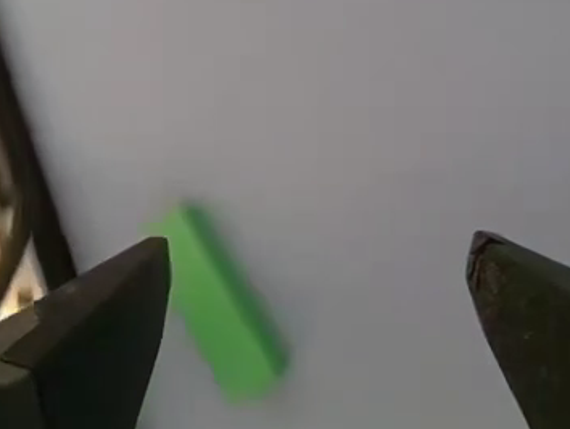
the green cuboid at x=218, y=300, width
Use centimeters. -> Approximately 2.9 centimeters.
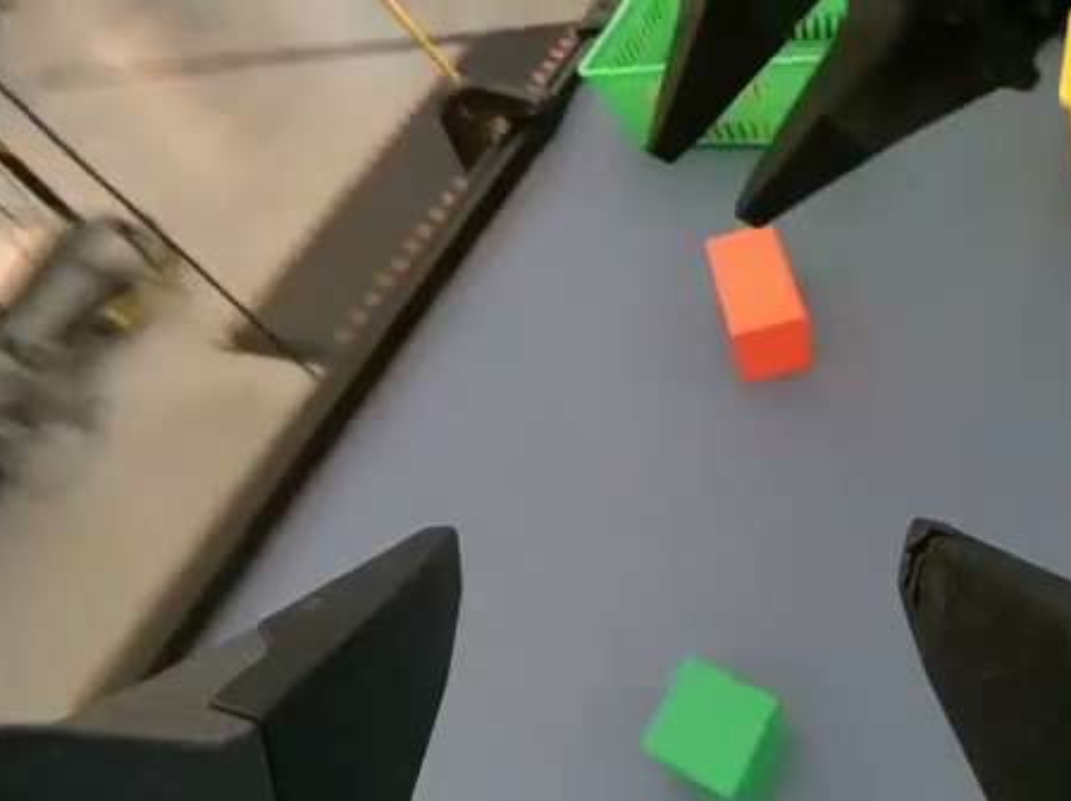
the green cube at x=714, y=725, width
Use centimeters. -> Approximately 3.7 centimeters.
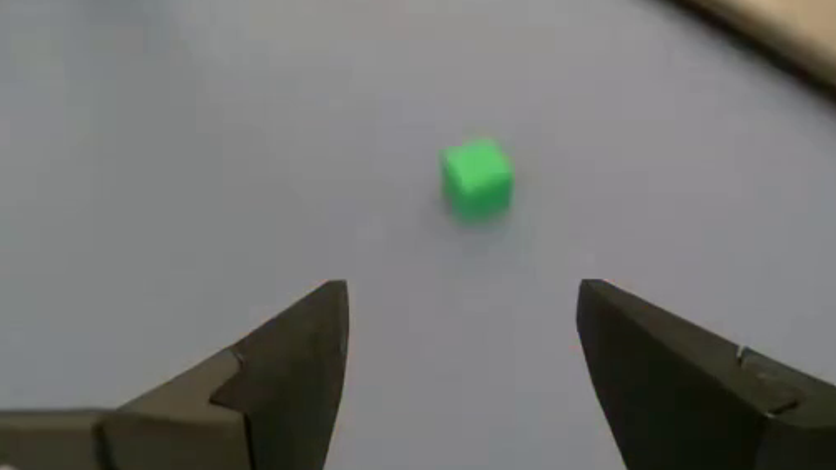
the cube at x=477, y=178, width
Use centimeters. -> Approximately 4.1 centimeters.
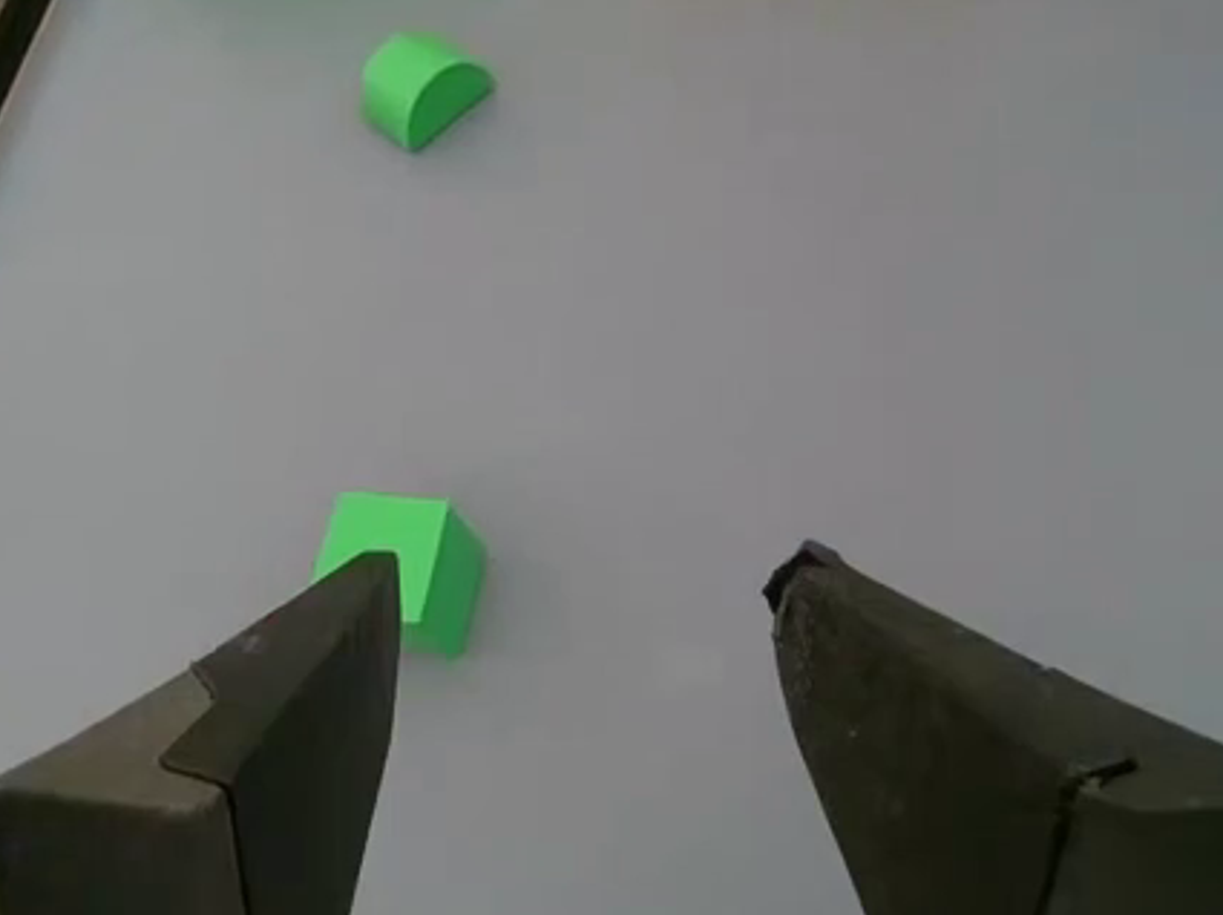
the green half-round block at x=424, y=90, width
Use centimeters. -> Approximately 3.6 centimeters.
